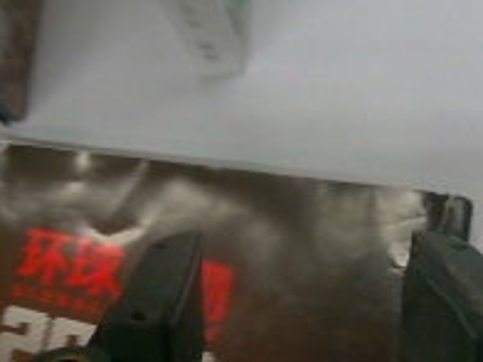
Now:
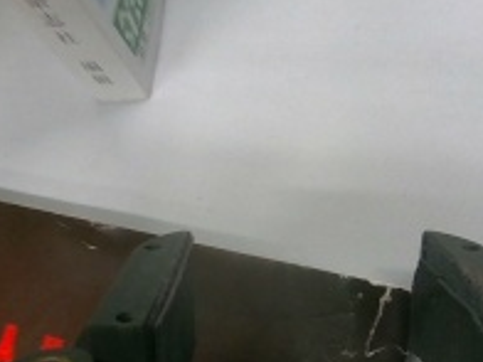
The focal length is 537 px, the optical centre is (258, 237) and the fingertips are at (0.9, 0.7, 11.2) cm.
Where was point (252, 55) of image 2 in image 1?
[325, 35]
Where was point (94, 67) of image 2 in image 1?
[208, 47]
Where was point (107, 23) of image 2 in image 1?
[223, 11]
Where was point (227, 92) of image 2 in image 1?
[308, 64]
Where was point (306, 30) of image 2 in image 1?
[367, 16]
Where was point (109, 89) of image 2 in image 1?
[214, 65]
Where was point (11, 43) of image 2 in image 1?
[123, 36]
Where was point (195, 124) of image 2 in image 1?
[284, 90]
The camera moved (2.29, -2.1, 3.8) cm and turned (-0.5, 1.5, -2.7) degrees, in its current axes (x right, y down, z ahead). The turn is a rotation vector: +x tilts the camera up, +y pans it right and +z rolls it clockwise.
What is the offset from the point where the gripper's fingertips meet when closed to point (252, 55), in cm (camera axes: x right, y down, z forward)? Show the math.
In image 1: (325, 35)
Lens distortion: small
Corrected for the turn = (325, 35) rotated by (0.5, -1.5, 2.7) degrees = (321, 33)
Parallax in x = 321 - 252 = 69 px
Pixels from centre = 321 - 258 = 63 px
Depth = (focal length * move right - pixels from centre * move ahead) / parallax = (537 * 2.29 - 63 * 3.8) / 69 = (1229.73 - 239.4) / 69 = 990.33 / 69 = 14.4 cm
Right of the camera = (x - centre x) * depth / focal length = (252 - 258) * 14.4 / 537 = -0.2 cm
Down from the camera = (y - centre y) * depth / focal length = (55 - 237) * 14.4 / 537 = -4.9 cm
From the fingertips = (right, down, depth) - fingertips = (-0.2, -4.9, 14.4) - (0.9, 0.7, 11.2) = (-1.1, -5.6, 3.2) cm
Between the fingers? no
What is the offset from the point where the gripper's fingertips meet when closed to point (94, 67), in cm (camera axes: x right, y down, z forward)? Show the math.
In image 1: (208, 47)
Lens distortion: small
Corrected for the turn = (208, 47) rotated by (0.5, -1.5, 2.7) degrees = (203, 39)
Parallax in x = 203 - 94 = 109 px
Pixels from centre = 203 - 258 = -55 px
Depth = (focal length * move right - pixels from centre * move ahead) / parallax = (537 * 2.29 - (-55) * 3.8) / 109 = (1229.73 - (-209)) / 109 = 1438.73 / 109 = 13.2 cm
Right of the camera = (x - centre x) * depth / focal length = (94 - 258) * 13.2 / 537 = -4.0 cm
Down from the camera = (y - centre y) * depth / focal length = (67 - 237) * 13.2 / 537 = -4.2 cm
From the fingertips = (right, down, depth) - fingertips = (-4.0, -4.2, 13.2) - (0.9, 0.7, 11.2) = (-4.9, -4.9, 2.0) cm
Between the fingers? no
